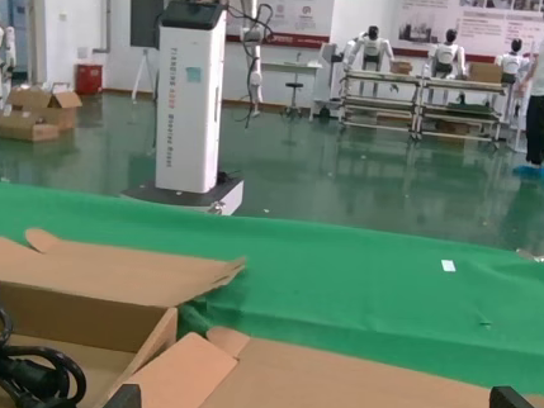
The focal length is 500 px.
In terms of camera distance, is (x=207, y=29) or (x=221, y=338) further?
(x=207, y=29)

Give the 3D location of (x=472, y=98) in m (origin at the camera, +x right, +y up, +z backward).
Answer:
(2.532, 1.338, -6.194)

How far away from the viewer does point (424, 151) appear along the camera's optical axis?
541.8 cm

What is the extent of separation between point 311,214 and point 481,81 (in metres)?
4.059

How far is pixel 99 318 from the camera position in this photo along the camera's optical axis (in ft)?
1.499

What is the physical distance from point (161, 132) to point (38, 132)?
107.00 inches

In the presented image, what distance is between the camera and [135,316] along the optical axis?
45.0 centimetres

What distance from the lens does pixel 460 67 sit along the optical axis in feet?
20.607

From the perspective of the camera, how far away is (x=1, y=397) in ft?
1.273

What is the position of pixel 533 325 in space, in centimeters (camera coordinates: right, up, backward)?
(29.6, -13.7, -55.8)

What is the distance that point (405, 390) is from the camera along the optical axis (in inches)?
16.66

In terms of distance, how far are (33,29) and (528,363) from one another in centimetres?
700.4

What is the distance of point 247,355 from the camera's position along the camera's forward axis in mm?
460

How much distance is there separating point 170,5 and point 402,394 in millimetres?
2471

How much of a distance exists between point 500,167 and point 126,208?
4.864 metres

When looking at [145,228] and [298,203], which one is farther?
[298,203]

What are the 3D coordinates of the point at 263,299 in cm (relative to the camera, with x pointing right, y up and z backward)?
(-1.0, -10.9, -56.9)

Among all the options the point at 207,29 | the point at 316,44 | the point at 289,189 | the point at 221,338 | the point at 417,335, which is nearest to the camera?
the point at 221,338

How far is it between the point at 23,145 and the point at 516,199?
13.908 feet

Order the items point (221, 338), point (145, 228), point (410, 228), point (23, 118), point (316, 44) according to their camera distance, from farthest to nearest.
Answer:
point (316, 44)
point (23, 118)
point (410, 228)
point (145, 228)
point (221, 338)

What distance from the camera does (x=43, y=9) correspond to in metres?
6.166

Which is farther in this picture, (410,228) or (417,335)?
(410,228)

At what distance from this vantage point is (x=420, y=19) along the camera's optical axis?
21.031 feet
